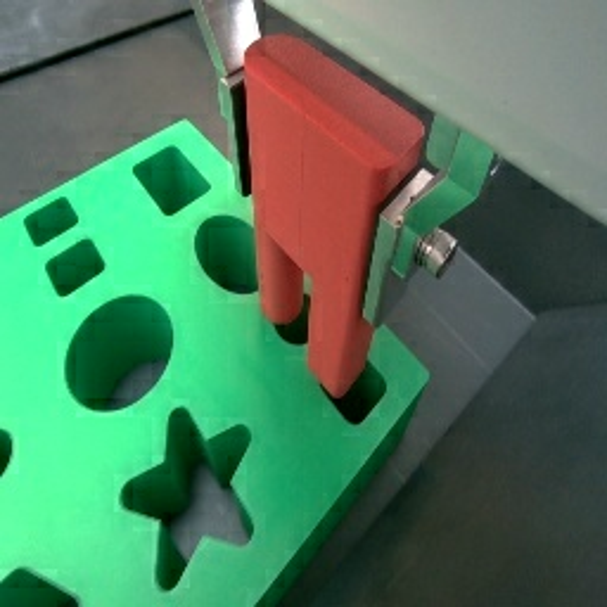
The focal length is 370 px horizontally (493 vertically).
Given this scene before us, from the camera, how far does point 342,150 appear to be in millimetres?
104

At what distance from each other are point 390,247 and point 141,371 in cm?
18.4

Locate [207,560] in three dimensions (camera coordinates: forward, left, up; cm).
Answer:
(14.2, 3.4, -7.5)

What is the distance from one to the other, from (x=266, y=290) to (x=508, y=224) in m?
0.188

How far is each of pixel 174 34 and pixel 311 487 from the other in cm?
46.6

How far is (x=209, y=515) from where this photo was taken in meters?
0.197

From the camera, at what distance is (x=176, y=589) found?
13.7 cm

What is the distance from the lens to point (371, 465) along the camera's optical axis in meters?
0.180

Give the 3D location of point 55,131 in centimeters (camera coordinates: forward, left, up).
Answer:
(35.9, 23.6, 12.7)

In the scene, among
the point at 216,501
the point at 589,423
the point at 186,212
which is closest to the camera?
the point at 589,423

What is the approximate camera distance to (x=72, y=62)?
42.5 cm

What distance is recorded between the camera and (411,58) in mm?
73

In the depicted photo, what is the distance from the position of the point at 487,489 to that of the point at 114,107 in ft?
1.346

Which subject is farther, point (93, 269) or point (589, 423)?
point (93, 269)

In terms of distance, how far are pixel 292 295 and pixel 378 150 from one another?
0.089 meters

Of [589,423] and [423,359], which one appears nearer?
[589,423]

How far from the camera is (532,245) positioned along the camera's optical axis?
253 millimetres

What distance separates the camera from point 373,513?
0.199 metres

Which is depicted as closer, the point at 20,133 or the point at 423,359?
the point at 423,359

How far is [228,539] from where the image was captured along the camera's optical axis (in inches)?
7.54

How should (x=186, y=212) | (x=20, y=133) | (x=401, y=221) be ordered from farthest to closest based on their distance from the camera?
(x=20, y=133) → (x=186, y=212) → (x=401, y=221)

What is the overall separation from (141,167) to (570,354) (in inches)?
11.25

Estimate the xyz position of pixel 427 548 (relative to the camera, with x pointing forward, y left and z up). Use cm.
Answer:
(15.9, -5.7, -8.0)
